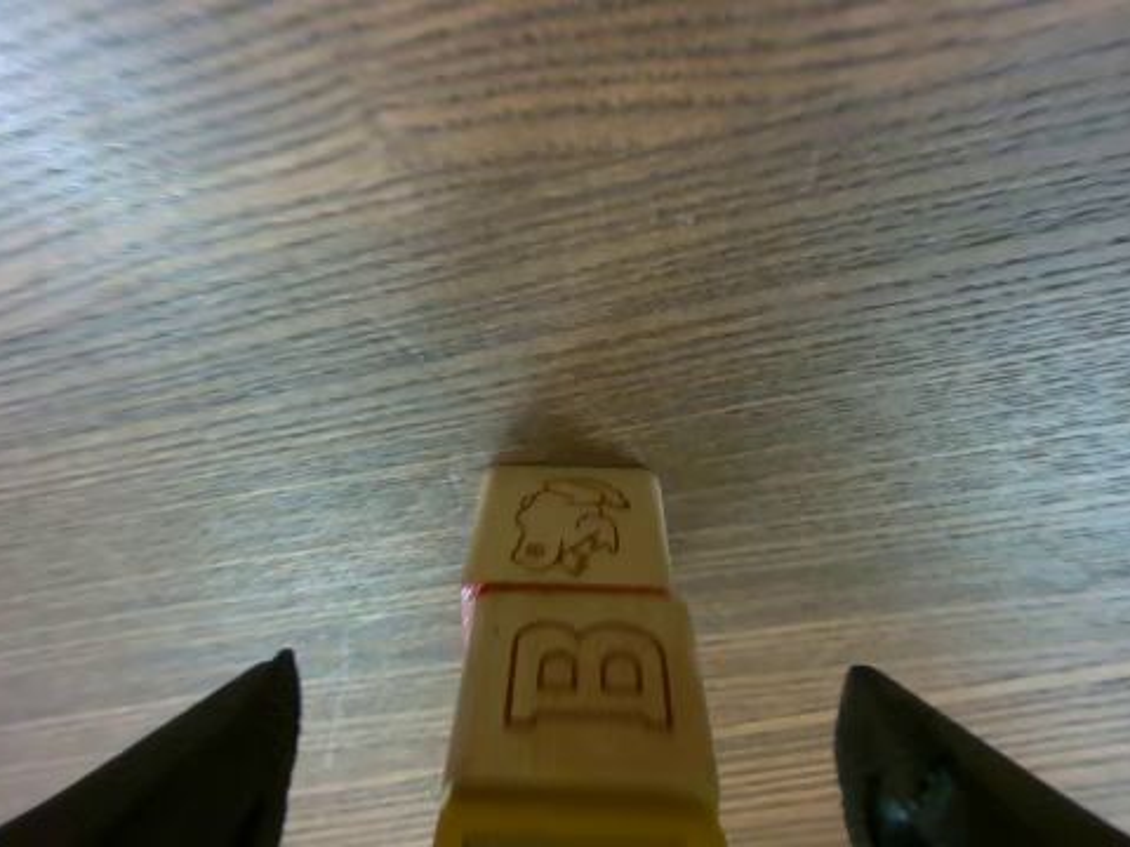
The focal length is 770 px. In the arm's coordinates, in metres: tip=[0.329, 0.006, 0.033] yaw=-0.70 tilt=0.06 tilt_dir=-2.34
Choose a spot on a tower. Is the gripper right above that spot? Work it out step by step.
Tower: pixel (575, 671)
Going straight down, the gripper lands at: (565, 702)
Offset right in the picture ≈ 0.002 m
Offset up in the picture ≈ 0.004 m
Picture right, in the arm's axes = (cos(yaw), sin(yaw)) = (cos(-0.70), sin(-0.70)) = (0.765, -0.644)
Picture up, in the arm's axes = (-sin(yaw), cos(yaw)) = (0.644, 0.765)
Move = offset right × picture right + offset up × picture up = 0.002 × (0.765, -0.644) + 0.004 × (0.644, 0.765) = (0.004, 0.002) m
Target = tip + move = (0.329, 0.006) + (0.004, 0.002) = (0.333, 0.008) m
Length of the move = √(0.004² + 0.002²) = 0.004 m
Lined up (within 0.02 m)? 0.004 < 0.02, so yes
